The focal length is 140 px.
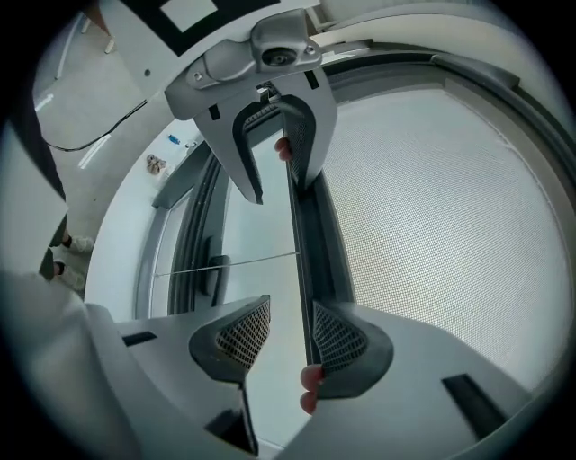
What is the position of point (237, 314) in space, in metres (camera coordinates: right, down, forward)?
(-0.032, 0.050, 0.071)

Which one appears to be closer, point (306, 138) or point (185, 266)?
point (306, 138)

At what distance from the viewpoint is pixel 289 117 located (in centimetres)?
11.6

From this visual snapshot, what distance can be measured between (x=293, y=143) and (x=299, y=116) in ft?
0.10

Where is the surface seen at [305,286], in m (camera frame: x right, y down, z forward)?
(0.012, 0.047, 0.109)

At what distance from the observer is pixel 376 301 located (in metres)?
0.16

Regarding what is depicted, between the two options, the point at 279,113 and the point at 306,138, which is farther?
the point at 279,113

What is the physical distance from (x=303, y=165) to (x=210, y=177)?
30.5 centimetres

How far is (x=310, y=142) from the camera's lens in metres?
0.10

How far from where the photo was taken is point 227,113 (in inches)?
2.84

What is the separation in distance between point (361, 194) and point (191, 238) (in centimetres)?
31.9

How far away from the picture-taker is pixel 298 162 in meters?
0.13

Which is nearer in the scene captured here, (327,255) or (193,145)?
(327,255)

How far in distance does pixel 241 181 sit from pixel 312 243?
0.284 feet

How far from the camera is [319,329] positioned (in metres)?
0.09

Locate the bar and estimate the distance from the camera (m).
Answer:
(301, 243), 0.121 m

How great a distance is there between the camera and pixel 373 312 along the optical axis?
0.07 meters

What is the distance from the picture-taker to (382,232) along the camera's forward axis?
18.2 cm
